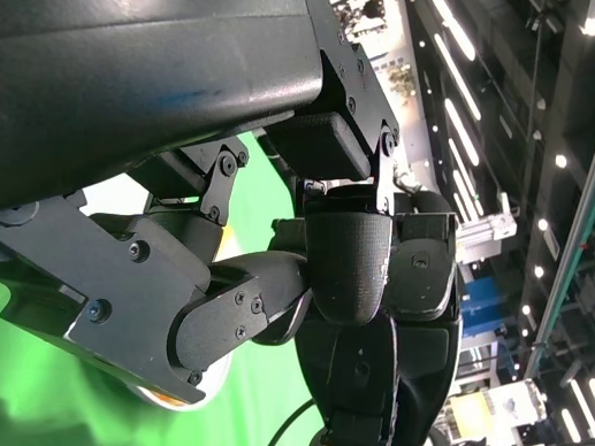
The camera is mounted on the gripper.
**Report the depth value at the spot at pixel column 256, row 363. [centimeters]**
55.1 cm

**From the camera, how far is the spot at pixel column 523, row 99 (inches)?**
164.3 in

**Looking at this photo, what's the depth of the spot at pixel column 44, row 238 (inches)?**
3.2 in

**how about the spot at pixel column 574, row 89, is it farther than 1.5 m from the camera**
yes

